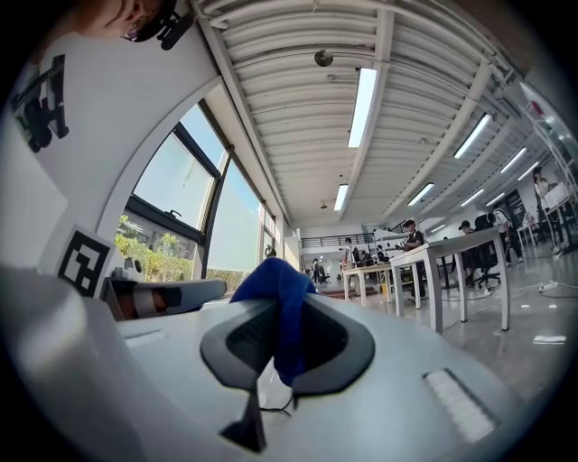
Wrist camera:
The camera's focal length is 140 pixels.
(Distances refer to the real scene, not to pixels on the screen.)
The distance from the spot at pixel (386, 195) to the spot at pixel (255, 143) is 3.8 m.
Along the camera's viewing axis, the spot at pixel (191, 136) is 1.1 m out.
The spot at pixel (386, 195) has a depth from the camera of 3.6 m.
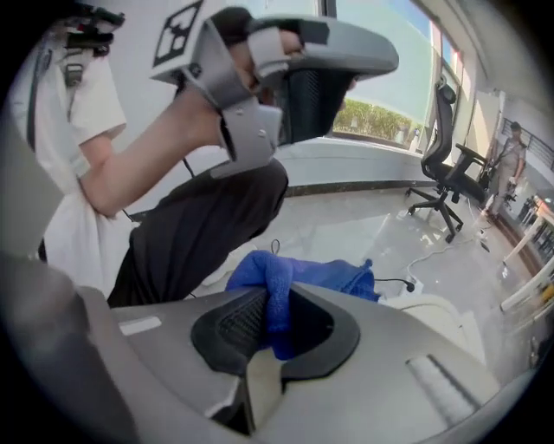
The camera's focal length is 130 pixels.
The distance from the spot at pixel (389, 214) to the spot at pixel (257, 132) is 1.1 m.
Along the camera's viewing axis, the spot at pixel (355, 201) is 0.9 m out.
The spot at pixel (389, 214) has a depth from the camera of 0.8 m.
